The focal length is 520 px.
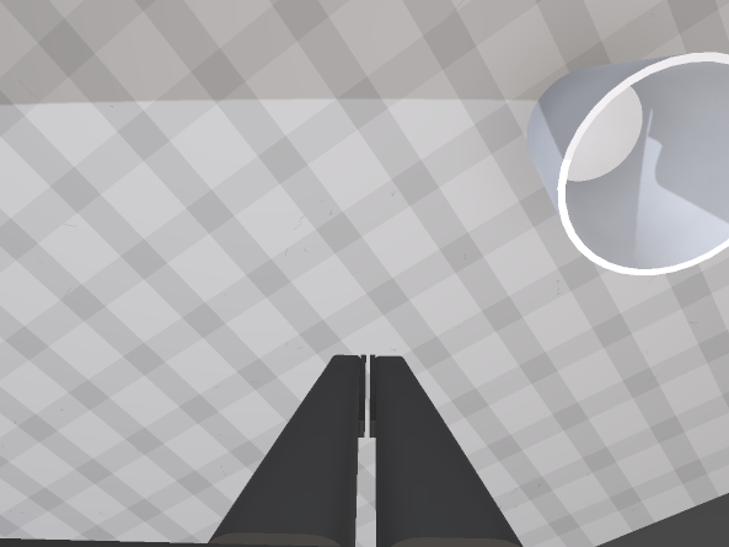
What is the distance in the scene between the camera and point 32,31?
0.247 m

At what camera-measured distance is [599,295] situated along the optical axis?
324 millimetres

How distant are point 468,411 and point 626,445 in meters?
0.124

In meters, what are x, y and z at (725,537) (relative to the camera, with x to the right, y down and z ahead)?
(0.376, 0.275, 0.549)

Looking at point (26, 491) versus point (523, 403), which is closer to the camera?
point (523, 403)

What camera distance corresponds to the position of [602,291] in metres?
0.322

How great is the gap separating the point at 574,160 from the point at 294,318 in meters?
0.186

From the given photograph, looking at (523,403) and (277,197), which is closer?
(277,197)

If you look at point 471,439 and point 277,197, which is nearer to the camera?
point 277,197

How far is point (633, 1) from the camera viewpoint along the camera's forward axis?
0.813ft

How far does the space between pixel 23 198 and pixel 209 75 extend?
0.421 feet

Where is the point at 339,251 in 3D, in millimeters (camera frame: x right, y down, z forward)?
(-14, -13, 305)

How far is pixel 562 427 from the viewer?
0.374 meters

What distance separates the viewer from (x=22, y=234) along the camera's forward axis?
295mm

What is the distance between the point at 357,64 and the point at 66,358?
0.260 m

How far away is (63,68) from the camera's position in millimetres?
255

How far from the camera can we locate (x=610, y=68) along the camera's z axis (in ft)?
0.712

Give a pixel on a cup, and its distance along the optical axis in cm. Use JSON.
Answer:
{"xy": [648, 159], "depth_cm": 26.6}
